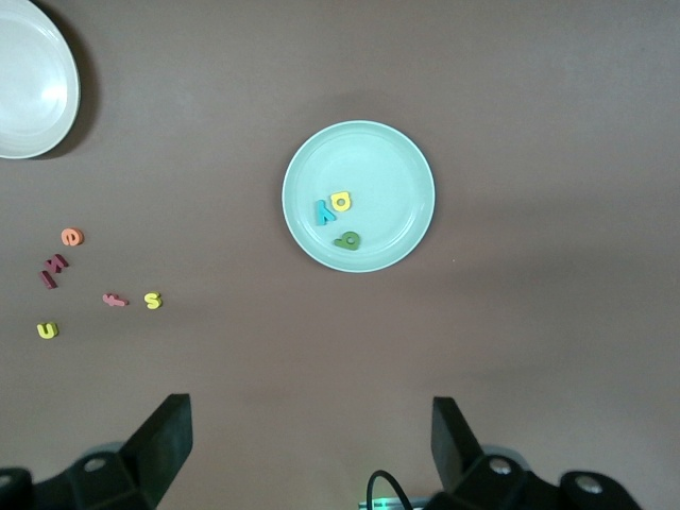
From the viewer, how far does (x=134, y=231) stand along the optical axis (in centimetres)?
58.3

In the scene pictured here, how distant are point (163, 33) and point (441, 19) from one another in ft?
1.137

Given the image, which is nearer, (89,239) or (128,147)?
(128,147)

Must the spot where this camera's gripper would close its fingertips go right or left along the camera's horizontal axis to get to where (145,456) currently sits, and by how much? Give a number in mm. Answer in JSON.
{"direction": "left", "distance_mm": 45}

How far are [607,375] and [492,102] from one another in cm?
44.4

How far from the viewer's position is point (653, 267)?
57.2 centimetres

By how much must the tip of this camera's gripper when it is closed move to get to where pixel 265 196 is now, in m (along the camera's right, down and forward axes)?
(-0.095, -0.143, 0.400)

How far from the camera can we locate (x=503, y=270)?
58.1 cm

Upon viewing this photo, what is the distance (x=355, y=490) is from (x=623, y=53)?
0.750 meters

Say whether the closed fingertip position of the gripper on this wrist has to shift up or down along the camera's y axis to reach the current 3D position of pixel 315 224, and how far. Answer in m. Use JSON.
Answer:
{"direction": "up", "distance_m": 0.104}

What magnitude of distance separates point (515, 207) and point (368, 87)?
25.4 centimetres

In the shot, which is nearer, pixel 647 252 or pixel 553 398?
pixel 647 252

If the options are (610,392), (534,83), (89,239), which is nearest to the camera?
(534,83)

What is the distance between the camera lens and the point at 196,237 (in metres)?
0.583

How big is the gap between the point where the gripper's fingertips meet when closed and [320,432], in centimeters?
55.2

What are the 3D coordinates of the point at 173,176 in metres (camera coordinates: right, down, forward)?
(-0.231, -0.109, 0.561)

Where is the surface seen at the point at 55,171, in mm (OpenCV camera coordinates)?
(-397, -118, 564)

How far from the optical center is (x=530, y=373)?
624mm

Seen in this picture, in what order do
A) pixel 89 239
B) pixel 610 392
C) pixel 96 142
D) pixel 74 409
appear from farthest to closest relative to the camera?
pixel 74 409 > pixel 610 392 > pixel 89 239 > pixel 96 142

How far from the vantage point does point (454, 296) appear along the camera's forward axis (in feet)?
1.950

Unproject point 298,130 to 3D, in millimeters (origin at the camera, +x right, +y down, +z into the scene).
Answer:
(-59, -166, 538)

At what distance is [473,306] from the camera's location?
0.597 m

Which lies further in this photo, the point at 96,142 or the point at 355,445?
the point at 355,445

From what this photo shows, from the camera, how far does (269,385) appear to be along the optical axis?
645 mm

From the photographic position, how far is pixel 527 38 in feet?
1.640

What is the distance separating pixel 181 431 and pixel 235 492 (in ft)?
2.217

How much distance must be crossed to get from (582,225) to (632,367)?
242 millimetres
